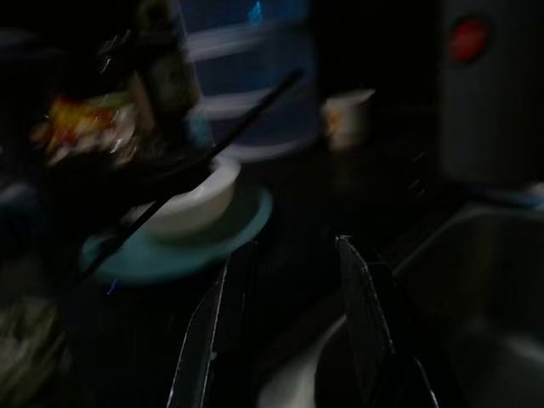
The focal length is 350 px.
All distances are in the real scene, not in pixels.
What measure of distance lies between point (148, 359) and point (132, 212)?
10.1 centimetres

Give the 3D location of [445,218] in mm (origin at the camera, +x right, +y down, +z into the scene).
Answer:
(203, 25, 398)

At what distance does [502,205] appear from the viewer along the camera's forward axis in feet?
1.326

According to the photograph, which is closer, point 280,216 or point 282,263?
point 282,263

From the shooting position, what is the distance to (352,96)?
2.041ft

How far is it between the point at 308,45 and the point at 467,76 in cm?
31.9

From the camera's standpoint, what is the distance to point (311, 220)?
0.384m

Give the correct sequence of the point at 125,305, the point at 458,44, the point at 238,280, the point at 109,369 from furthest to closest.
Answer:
1. the point at 458,44
2. the point at 125,305
3. the point at 109,369
4. the point at 238,280

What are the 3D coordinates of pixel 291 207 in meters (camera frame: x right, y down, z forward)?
(0.024, 0.012, 0.420)

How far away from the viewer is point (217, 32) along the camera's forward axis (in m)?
0.580

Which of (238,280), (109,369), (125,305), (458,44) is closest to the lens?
(238,280)

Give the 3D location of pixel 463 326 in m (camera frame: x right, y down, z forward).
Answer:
(0.246, 0.165, 0.435)

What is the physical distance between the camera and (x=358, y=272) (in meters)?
0.090

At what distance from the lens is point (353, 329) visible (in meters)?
0.088

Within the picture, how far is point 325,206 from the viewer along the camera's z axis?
41.4cm

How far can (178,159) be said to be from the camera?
0.853 ft

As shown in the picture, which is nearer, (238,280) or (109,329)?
(238,280)

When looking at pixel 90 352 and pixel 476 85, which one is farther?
pixel 476 85

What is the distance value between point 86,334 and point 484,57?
0.447 meters

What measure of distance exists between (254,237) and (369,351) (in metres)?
0.293

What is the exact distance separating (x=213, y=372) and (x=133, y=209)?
20.6 centimetres

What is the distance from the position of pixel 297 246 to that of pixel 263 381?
0.446ft

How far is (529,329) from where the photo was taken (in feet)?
1.356
